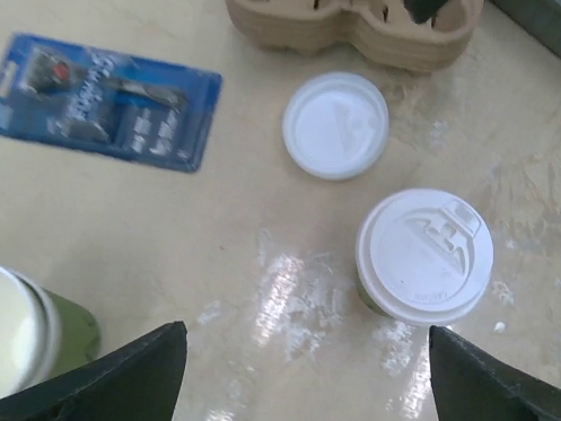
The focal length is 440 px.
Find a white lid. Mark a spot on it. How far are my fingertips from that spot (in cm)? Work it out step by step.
Where the fingertips would meet: pixel (305, 337), depth ≈ 14.8 cm
White lid: pixel (336, 114), depth ≈ 39.4 cm
Forward = object depth − fingertip depth = 39.4 − 14.8 = 24.6 cm
Right of the fingertips ≈ 1.4 cm
Down from the fingertips ≈ -15.9 cm
Total distance = √(forward² + right² + down²) = √(24.6² + 1.4² + (-15.9)²) = 29.3 cm
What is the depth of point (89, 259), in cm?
37.4
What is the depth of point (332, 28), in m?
0.366
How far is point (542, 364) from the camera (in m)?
0.386
